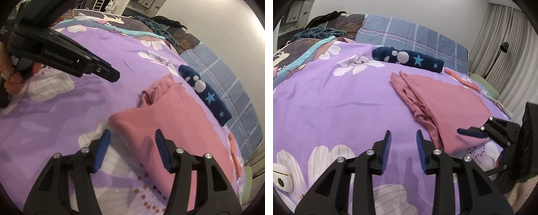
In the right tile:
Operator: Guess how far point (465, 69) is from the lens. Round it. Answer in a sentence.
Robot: In this image, the depth of point (465, 69) is roughly 1.17 m.
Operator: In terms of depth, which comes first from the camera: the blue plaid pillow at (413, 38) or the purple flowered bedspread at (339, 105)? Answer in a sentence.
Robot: In this photo, of the blue plaid pillow at (413, 38) and the purple flowered bedspread at (339, 105), the one closer to the camera is the purple flowered bedspread.
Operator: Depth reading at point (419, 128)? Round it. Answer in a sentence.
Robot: The picture puts point (419, 128) at a depth of 0.18 m.
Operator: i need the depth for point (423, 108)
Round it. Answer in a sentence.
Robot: From the lens, point (423, 108) is about 0.20 m away.
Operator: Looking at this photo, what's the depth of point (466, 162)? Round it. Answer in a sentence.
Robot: Looking through the camera, point (466, 162) is about 0.06 m away.
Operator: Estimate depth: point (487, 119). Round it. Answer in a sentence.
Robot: Seen from the camera, point (487, 119) lies at a depth of 0.28 m.
